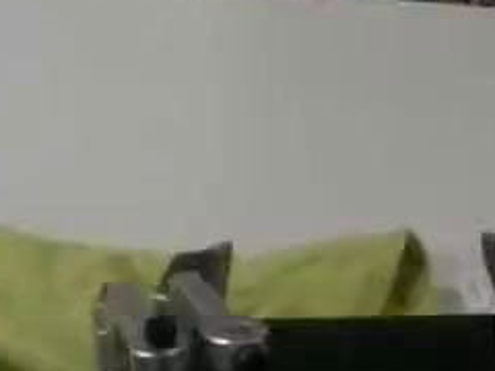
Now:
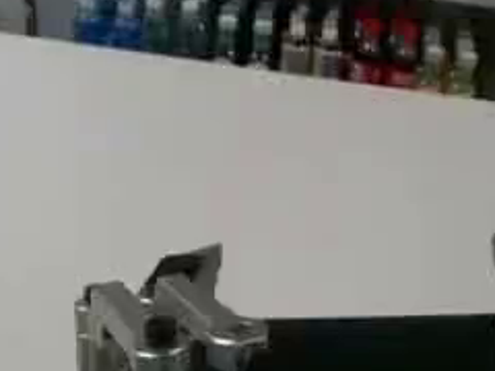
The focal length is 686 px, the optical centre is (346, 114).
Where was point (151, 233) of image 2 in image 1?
[368, 167]
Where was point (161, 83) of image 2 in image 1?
[348, 22]
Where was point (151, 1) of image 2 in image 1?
out of view
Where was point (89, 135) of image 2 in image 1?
[289, 74]
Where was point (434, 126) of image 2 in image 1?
out of view
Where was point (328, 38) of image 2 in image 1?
out of view
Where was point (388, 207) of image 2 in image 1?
out of view
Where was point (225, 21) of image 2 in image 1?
out of view
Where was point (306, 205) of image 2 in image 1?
out of view
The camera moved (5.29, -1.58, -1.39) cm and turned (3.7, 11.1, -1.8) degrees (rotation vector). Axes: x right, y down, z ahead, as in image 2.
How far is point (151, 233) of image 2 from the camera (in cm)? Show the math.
In image 1: (368, 167)
Lens distortion: small
Corrected for the turn = (368, 167) rotated by (-3.7, -11.1, 1.8) degrees = (231, 212)
Disparity in x = 231 − 151 = 80 px
Pixels from centre = 231 − 346 = -115 px
Depth = (focal length × move right − pixels from centre × move ahead) ÷ disparity = (686 × 5.29 − (-115) × (-1.39)) ÷ 80 = (3628.94 − 159.85) ÷ 80 = 3469.09 ÷ 80 = 43.4 cm
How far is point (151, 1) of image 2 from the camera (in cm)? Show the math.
In image 1: out of view, so can't triangulate
Depth ≈ 138.9 cm
